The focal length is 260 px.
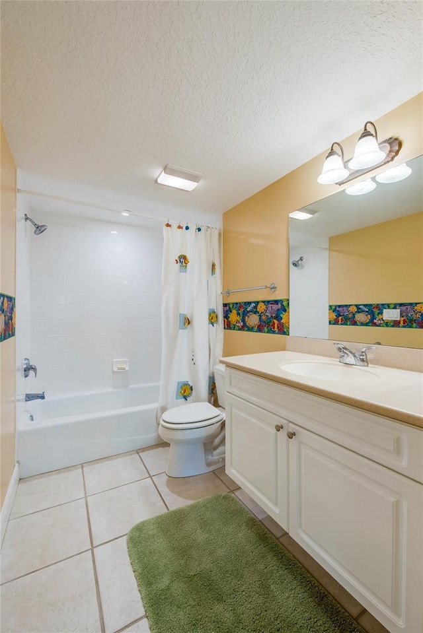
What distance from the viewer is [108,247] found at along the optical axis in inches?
110

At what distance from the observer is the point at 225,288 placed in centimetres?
257

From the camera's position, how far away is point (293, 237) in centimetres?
182

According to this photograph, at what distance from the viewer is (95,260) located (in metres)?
2.73

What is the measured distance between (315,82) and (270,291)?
120 cm

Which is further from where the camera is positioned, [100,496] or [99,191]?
[99,191]

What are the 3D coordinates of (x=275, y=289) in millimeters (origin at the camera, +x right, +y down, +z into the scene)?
(480, -204, 1971)

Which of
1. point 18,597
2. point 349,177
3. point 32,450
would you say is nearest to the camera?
point 18,597

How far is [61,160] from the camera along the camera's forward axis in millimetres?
1683

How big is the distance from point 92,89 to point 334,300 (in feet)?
5.28

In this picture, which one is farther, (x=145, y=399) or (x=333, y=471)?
(x=145, y=399)

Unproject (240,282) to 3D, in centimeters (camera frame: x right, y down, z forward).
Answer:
(26, -31, 235)

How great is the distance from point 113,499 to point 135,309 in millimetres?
1811

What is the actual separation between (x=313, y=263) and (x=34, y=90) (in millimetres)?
1681

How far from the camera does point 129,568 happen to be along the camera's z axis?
3.85 ft

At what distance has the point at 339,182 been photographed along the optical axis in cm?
151

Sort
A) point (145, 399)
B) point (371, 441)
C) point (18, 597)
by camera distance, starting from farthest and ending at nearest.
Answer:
1. point (145, 399)
2. point (18, 597)
3. point (371, 441)

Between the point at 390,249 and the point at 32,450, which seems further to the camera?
the point at 32,450

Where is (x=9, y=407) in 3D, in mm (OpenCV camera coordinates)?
(-1189, 537, 1541)

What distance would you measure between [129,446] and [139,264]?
186cm

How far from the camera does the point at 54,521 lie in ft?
4.74

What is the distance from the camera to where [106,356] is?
2.77 meters

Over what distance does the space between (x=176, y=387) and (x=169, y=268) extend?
105cm
